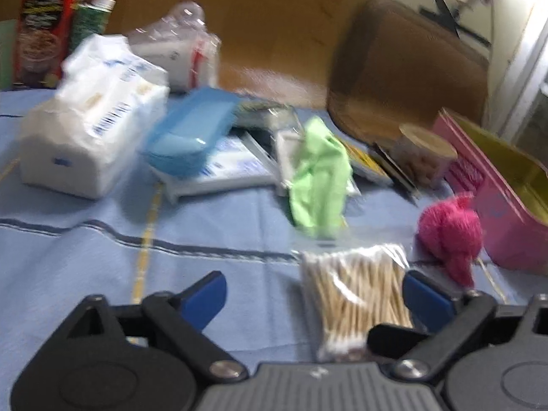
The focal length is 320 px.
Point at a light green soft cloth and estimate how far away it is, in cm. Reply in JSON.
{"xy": [324, 168], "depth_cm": 27.9}
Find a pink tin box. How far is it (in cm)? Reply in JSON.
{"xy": [537, 231], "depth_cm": 28.6}
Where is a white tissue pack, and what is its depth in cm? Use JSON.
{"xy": [82, 137], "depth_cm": 16.5}
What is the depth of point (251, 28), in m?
0.465
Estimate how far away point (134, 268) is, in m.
0.165
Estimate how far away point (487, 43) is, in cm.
60.9
